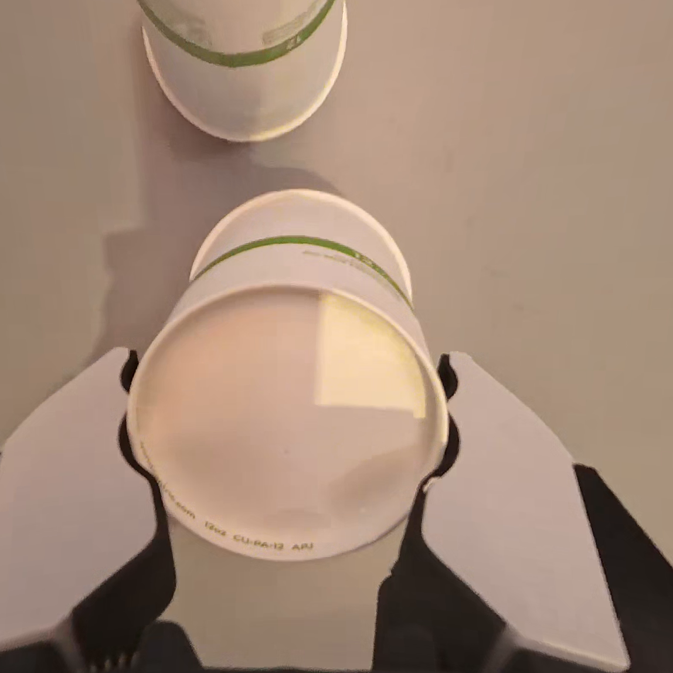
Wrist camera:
Which is at less depth: the spot at pixel [366, 563] or the spot at pixel [516, 24]? -> The spot at pixel [516, 24].
depth of the spot at pixel [189, 491]
Report lengths in centimeters. -> 9 centimeters.
Depth reading at the spot at pixel [112, 232] (centimeters)? -> 23 centimeters.
So how far away from us is the spot at pixel [287, 513] in this picture (centimeters)? -> 10 centimeters.
